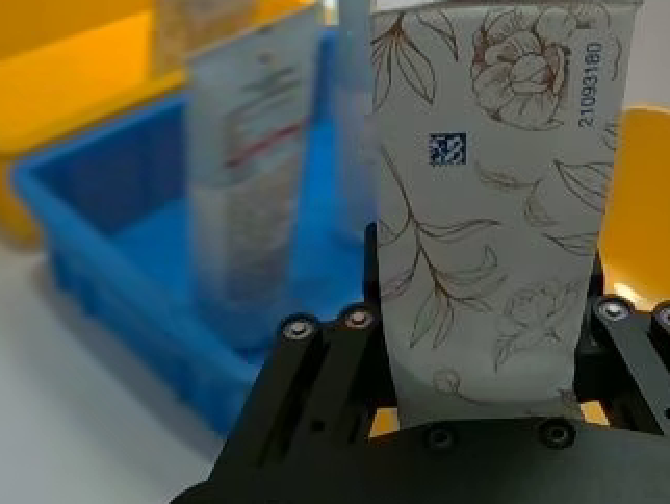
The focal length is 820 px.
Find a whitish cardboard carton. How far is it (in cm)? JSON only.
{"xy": [481, 186], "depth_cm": 12.0}
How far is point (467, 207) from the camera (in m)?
0.122
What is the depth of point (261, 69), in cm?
32.8
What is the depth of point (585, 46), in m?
0.110
